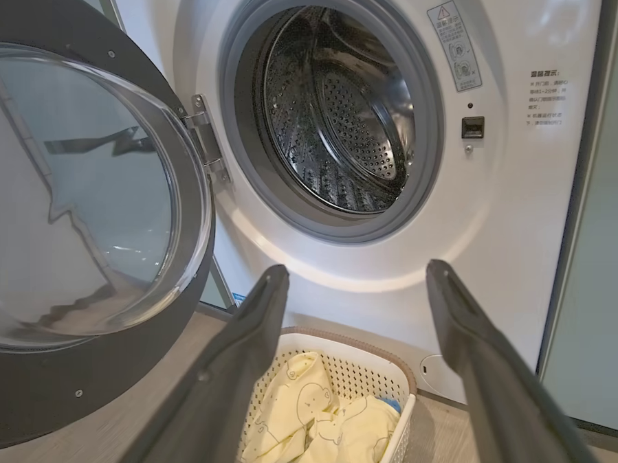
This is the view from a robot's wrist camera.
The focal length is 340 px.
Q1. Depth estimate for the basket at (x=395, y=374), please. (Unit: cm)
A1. Around 49.4 cm.

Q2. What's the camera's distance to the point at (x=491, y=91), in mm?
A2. Around 290 mm.

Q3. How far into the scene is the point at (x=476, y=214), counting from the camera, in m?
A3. Around 0.356 m.

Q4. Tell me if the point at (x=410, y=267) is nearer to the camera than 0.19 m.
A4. No.

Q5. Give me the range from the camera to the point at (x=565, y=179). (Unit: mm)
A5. Around 276 mm.

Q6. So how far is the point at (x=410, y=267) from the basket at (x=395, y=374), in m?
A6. Around 0.169 m.

